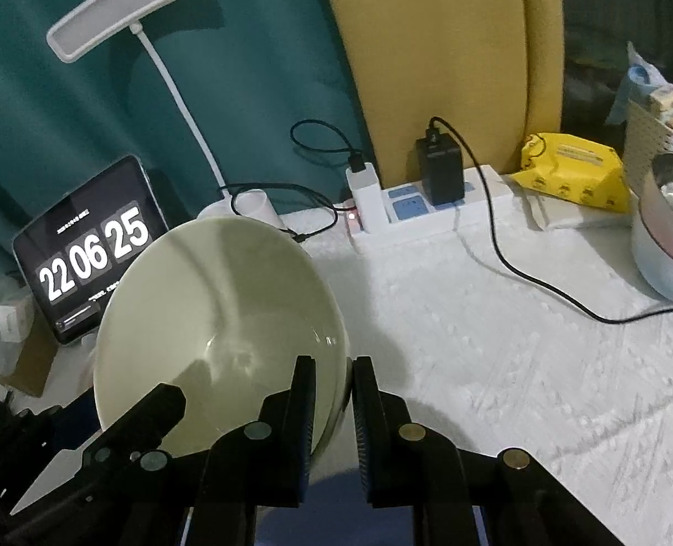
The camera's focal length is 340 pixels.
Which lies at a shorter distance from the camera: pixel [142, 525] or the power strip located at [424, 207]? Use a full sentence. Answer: Between pixel [142, 525] and the power strip located at [424, 207], the lens is nearest to pixel [142, 525].
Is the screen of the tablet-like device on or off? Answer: On
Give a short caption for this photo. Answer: Robot gripper holding a bowl on a table
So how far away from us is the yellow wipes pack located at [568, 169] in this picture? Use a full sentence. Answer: By my estimate, the yellow wipes pack located at [568, 169] is 28.2cm from the camera.
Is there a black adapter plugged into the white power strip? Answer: Yes, there is one.
